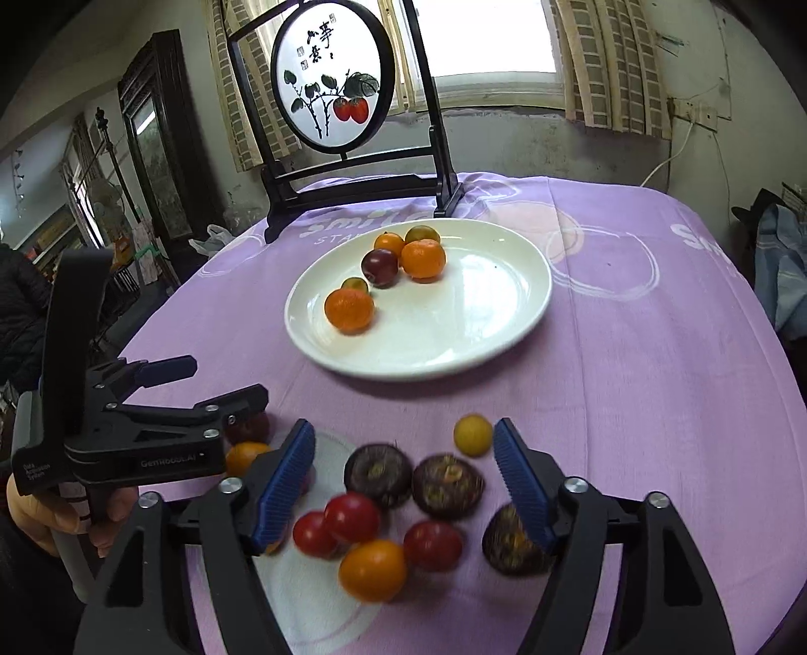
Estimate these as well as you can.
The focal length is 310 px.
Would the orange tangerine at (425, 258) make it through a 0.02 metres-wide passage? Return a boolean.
False
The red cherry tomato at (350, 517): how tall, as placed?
It stands 0.039 metres high.
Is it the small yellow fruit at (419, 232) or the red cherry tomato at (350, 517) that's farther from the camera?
The small yellow fruit is more distant.
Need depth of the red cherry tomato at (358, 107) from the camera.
The red cherry tomato at (358, 107) sits about 0.361 metres away.
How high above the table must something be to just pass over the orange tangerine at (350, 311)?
Its top is 0.040 metres up.
